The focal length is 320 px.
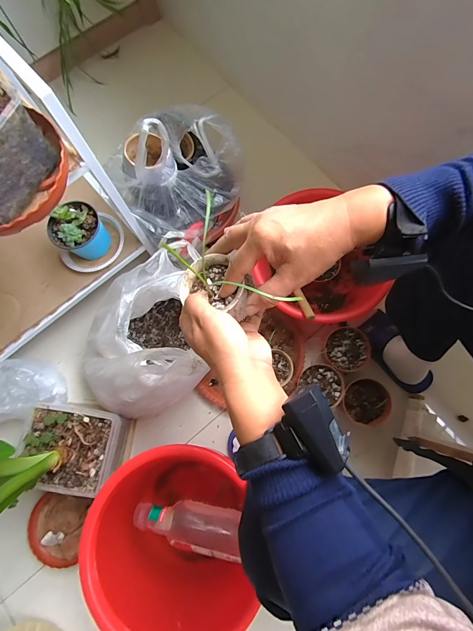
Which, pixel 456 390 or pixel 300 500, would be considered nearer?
pixel 300 500

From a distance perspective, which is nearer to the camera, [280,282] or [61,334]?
[280,282]

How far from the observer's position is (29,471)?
54.0 centimetres

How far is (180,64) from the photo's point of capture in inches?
46.45

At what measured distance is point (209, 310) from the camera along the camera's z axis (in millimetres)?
343

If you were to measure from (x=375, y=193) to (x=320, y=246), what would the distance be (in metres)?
0.072

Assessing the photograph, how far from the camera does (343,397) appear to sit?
0.742 m

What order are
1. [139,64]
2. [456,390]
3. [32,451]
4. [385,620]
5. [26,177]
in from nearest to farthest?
[385,620] < [26,177] < [32,451] < [456,390] < [139,64]

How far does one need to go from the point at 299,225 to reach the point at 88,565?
59.7 centimetres

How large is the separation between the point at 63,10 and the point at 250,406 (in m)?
1.281

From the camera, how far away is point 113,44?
3.598ft

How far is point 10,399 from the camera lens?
0.763 metres

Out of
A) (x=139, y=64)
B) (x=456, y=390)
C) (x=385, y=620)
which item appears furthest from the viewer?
(x=139, y=64)

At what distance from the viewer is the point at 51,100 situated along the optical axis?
40.6cm

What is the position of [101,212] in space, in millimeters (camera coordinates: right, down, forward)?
(-337, -257, 794)

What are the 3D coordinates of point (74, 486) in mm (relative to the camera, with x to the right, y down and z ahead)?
(-341, 359, 669)

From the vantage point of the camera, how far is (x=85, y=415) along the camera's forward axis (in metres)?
0.700

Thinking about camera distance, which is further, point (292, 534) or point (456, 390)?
point (456, 390)

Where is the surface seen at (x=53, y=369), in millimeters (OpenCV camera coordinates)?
(-479, 141, 834)

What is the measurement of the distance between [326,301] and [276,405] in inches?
24.53

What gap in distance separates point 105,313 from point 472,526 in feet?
2.284

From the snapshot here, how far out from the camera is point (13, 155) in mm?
411

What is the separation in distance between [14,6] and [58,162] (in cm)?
79.2
